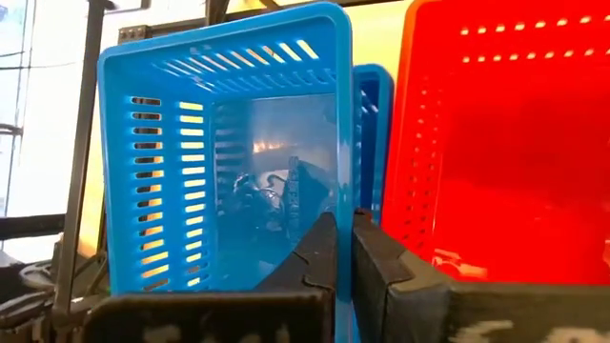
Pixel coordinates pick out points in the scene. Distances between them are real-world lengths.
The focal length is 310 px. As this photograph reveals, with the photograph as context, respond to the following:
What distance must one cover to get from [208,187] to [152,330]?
15.6 centimetres

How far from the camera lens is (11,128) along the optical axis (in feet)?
7.012

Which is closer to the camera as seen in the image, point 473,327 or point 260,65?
point 473,327

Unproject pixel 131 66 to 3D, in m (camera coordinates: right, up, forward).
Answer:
(-0.083, 0.049, 0.142)

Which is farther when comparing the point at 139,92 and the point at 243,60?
the point at 139,92

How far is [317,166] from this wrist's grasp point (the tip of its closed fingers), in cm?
5.9

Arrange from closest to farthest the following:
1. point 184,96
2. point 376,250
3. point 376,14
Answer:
point 376,250
point 184,96
point 376,14

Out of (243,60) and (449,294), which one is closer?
(449,294)

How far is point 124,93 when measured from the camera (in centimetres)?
14.6

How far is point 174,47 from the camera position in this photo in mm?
123

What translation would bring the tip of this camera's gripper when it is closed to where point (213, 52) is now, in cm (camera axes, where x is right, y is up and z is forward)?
(-5.0, 6.7, 1.6)

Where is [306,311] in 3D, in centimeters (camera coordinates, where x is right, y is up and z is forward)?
(0.0, -1.6, 3.5)

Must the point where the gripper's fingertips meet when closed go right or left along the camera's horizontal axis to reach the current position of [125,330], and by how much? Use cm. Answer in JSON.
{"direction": "left", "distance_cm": 3.2}

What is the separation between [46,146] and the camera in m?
2.007

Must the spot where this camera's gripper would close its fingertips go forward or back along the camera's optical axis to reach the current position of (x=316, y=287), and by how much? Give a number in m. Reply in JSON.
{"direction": "back", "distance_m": 0.051}

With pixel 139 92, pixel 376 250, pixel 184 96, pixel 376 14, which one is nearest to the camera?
pixel 376 250

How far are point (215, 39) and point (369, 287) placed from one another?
99mm

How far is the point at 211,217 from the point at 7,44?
9.955 feet

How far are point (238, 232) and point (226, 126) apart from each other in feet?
0.208

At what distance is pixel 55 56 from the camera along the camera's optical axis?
79.20 inches

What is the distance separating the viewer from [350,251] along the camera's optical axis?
8.9 centimetres

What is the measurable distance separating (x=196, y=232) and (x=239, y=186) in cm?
3.7

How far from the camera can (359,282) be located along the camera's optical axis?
80mm

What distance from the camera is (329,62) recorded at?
4.93 inches

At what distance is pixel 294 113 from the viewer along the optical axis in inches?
6.67

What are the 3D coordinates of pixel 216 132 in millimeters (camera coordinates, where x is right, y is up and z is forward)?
(-57, 24, 187)

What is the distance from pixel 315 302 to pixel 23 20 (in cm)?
306.9
